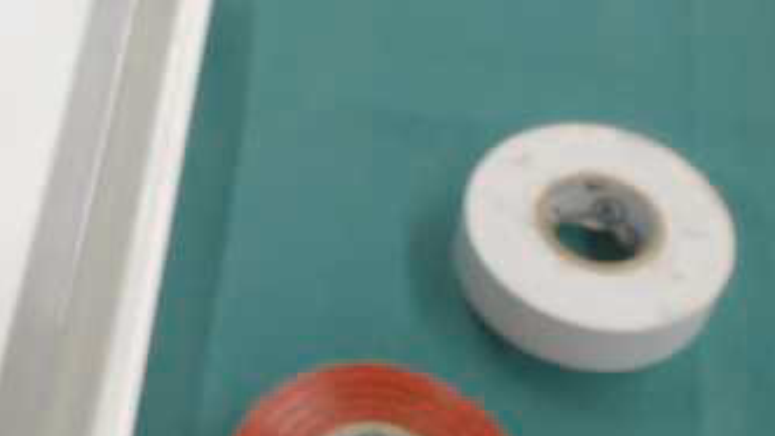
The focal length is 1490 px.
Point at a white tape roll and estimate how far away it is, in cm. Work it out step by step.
Location: (616, 305)
Edges: (464, 205), (722, 291)
Apparent size = sqrt((722 - 464)^2 + (291 - 205)^2) = 272 px
Physical size: about 7.4 cm
Depth = focal length * physical size / apparent size = 1490 * 7.4 / 272 = 40.5 cm
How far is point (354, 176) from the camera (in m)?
0.443
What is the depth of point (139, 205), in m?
0.378
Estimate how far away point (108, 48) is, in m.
0.463
